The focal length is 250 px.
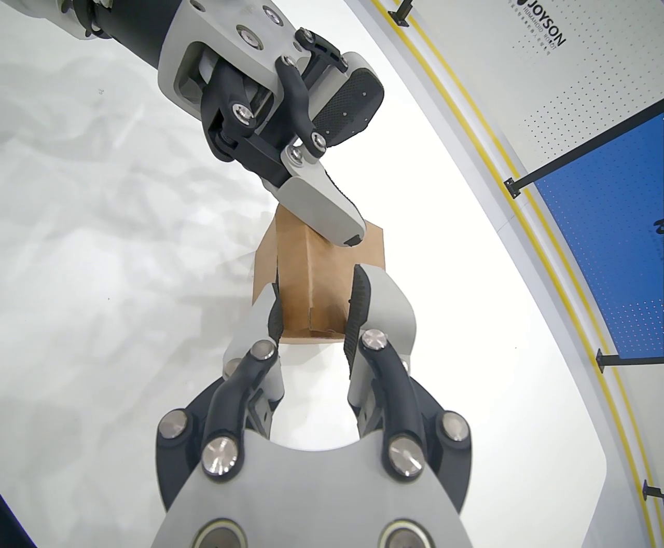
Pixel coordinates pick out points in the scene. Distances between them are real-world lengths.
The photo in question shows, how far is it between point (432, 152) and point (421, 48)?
6.806ft

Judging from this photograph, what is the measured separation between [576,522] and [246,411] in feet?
2.016

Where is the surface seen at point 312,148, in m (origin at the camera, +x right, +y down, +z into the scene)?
(-0.006, -0.055, 0.109)

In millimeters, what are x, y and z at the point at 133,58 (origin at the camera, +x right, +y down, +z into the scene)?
(-193, -216, 229)

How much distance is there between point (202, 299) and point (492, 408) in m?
0.368

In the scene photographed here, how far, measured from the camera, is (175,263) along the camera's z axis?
20.5 centimetres

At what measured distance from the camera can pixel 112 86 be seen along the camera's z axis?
21.5cm

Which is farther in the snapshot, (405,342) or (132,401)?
(132,401)

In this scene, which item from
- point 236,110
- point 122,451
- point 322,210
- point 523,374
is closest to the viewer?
point 236,110

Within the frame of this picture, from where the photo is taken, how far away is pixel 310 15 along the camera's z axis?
35.4 cm

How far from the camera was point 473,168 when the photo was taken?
63.52 inches

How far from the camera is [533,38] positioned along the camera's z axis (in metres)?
1.348

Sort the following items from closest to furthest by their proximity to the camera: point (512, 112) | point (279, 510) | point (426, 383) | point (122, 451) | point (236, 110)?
point (279, 510)
point (236, 110)
point (122, 451)
point (426, 383)
point (512, 112)

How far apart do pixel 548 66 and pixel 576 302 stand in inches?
61.52

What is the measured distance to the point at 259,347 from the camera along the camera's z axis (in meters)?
0.086

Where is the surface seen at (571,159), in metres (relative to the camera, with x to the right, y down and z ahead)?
(1.442, -0.674, 1.348)

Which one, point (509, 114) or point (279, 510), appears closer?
point (279, 510)

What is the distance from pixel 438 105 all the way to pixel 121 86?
1.991m

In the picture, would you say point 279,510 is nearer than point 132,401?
Yes

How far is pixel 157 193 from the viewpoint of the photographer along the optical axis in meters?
0.212

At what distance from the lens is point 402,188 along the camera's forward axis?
339 mm

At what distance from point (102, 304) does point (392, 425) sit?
215 millimetres

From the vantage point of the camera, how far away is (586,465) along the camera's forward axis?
379mm
